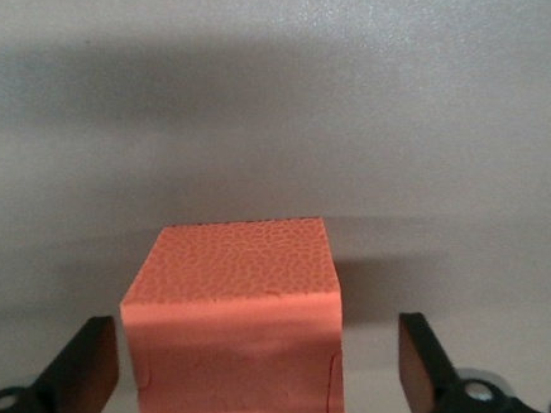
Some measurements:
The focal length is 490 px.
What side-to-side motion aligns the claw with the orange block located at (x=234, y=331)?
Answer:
0.5 cm to the left
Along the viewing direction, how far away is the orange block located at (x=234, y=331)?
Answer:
12.9 cm
